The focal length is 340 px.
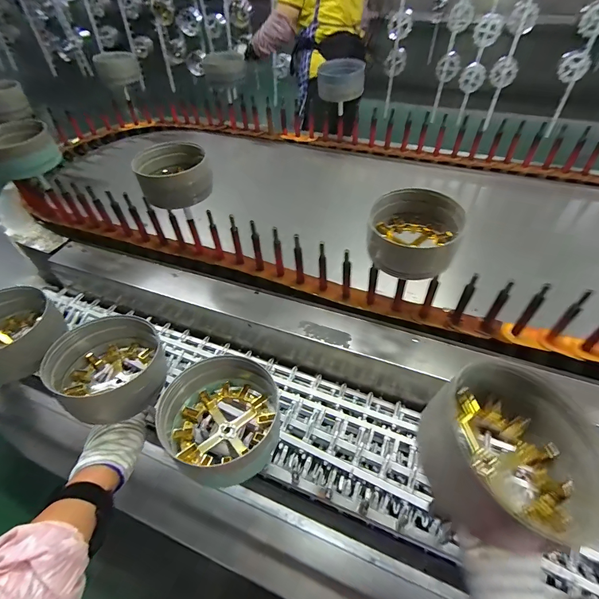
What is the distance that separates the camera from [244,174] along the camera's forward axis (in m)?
1.363

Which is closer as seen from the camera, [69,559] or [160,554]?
[69,559]

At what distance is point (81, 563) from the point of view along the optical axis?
33.7 cm

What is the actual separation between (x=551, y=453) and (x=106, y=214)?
942 millimetres

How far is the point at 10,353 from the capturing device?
0.488 metres

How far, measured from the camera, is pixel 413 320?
647 millimetres

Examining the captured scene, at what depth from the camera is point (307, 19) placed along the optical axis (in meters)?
1.469

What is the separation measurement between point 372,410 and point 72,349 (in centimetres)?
52.2

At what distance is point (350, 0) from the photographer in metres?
1.480

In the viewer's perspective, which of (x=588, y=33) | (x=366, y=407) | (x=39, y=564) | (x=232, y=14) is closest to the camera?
(x=39, y=564)

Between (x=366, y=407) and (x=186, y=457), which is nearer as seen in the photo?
(x=186, y=457)

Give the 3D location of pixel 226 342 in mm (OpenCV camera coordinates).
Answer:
(-168, 99, 775)

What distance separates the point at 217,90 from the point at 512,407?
1312mm

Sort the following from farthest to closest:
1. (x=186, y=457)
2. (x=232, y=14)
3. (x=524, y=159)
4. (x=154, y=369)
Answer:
(x=232, y=14)
(x=524, y=159)
(x=154, y=369)
(x=186, y=457)

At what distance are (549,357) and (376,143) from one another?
80.4cm

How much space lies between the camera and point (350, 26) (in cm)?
153.1

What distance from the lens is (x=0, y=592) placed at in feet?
0.925

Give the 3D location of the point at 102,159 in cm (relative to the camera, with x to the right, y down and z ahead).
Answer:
(-69.5, -49.3, 118.0)

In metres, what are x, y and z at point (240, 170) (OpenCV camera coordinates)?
(-0.238, -0.518, 1.337)

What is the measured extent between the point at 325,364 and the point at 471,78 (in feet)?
6.397

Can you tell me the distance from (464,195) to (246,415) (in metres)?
0.973

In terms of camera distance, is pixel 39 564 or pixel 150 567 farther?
pixel 150 567

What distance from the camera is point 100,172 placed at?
1135 millimetres
